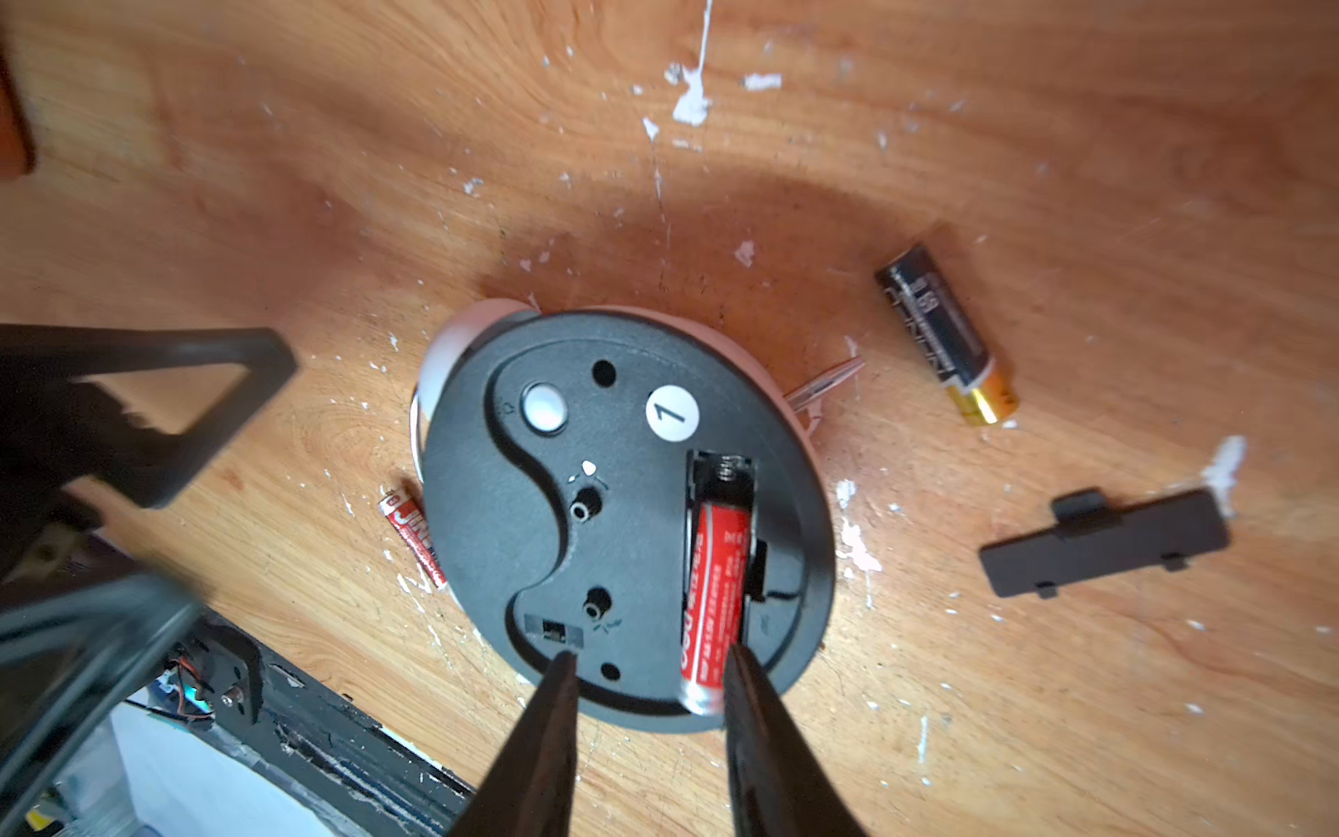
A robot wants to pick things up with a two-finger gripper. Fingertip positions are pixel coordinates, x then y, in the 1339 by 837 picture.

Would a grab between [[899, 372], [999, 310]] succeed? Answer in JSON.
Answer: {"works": true}

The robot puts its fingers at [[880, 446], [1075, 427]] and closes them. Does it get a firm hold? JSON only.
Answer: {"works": false, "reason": "slips"}

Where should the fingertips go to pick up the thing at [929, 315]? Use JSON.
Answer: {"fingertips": [[880, 370], [1008, 292]]}

